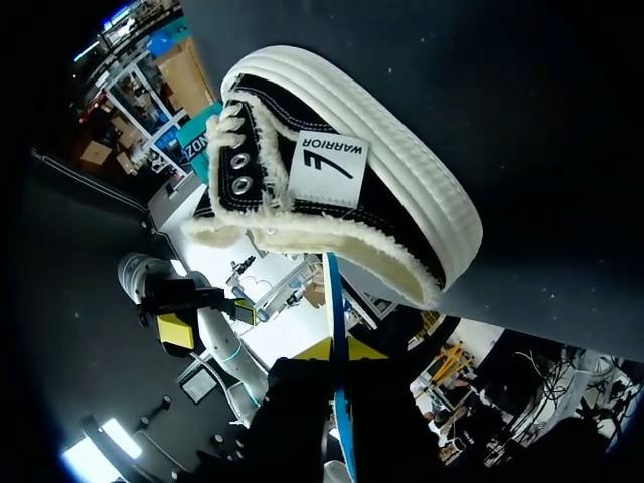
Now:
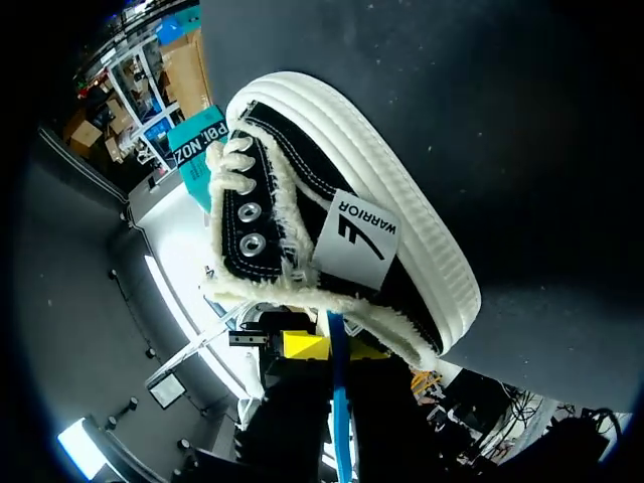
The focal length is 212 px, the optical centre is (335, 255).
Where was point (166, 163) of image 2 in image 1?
[182, 169]
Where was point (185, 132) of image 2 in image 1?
[193, 129]
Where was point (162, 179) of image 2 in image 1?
[180, 184]
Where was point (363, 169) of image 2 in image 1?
[338, 107]
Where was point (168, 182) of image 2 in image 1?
[186, 186]
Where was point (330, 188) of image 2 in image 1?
[307, 125]
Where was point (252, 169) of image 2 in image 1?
[241, 127]
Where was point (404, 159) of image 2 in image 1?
[375, 92]
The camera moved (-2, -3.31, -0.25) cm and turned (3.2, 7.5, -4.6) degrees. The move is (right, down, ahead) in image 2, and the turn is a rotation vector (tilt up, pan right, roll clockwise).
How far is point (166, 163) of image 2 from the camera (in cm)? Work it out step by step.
Match in image 1: (182, 169)
Lens distortion: too large to triangulate
Estimated depth: about 202.2 cm
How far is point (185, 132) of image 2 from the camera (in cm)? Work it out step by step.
Match in image 1: (193, 129)
Lens distortion: too large to triangulate
Estimated depth: about 33.9 cm
